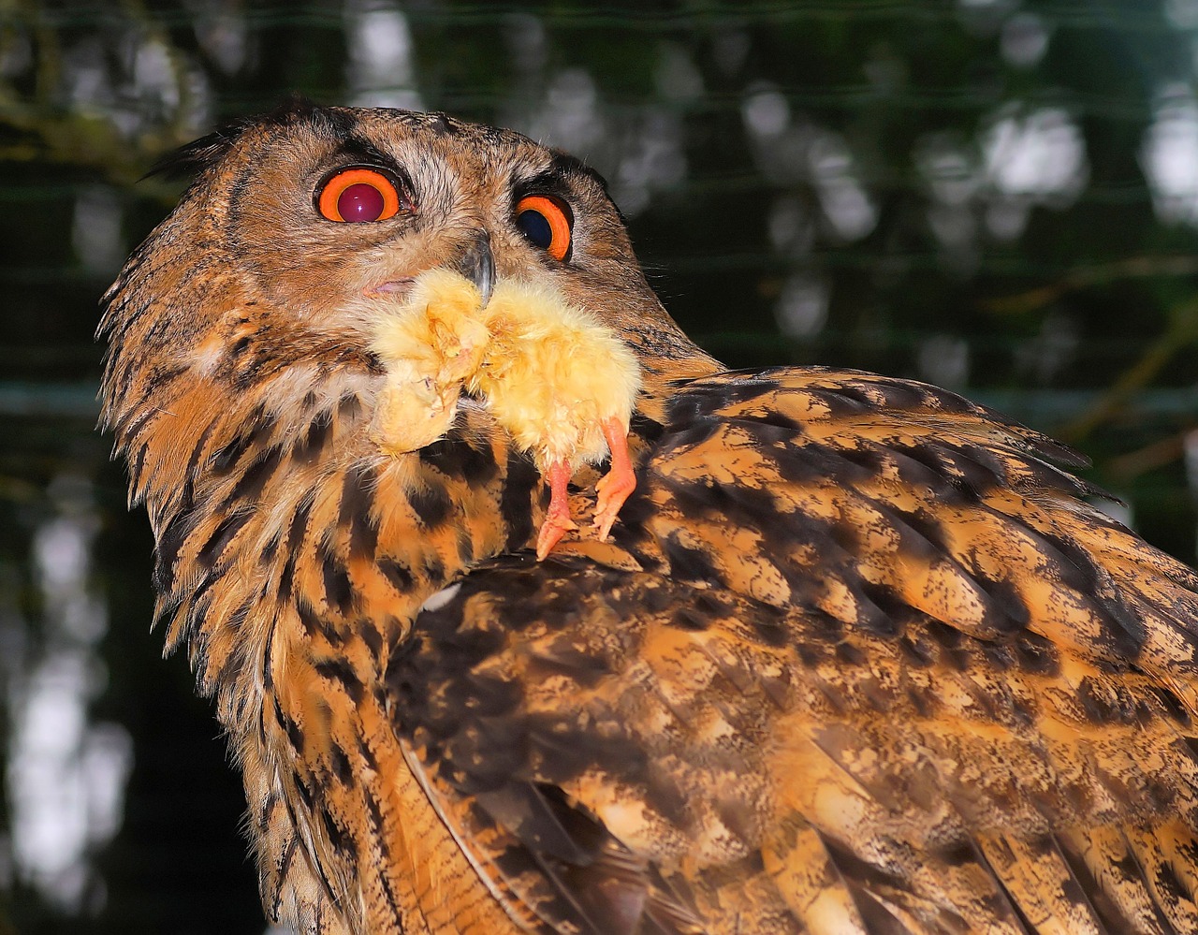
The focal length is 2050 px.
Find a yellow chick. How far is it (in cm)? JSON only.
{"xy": [516, 384], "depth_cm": 56.5}
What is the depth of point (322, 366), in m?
0.623
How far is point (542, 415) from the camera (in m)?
0.554
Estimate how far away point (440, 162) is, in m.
0.665
